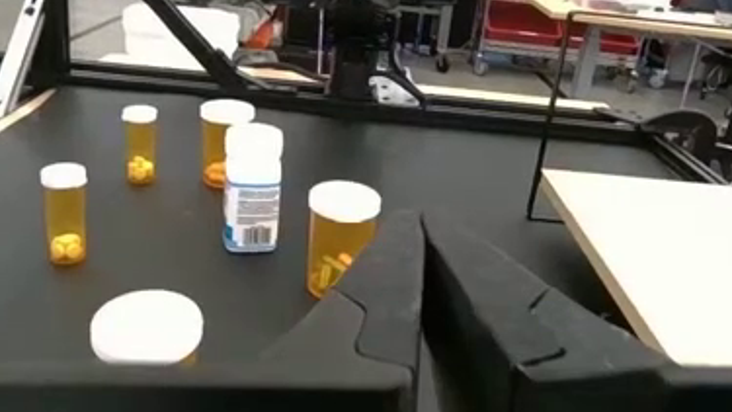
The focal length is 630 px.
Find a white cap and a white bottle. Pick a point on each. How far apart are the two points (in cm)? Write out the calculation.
White cap: pixel (149, 323), depth ≈ 26.5 cm
White bottle: pixel (254, 139), depth ≈ 43.5 cm
Offset across the image ≈ 7.5 cm
Depth offset = 43.5 - 26.5 = 17.0 cm
Straight-line distance = sqrt(offset across the image^2 + depth offset^2) = sqrt(7.5^2 + 17.0^2) = 18.6 cm
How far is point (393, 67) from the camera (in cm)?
78.2
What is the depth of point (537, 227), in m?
0.534
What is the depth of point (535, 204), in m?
0.568
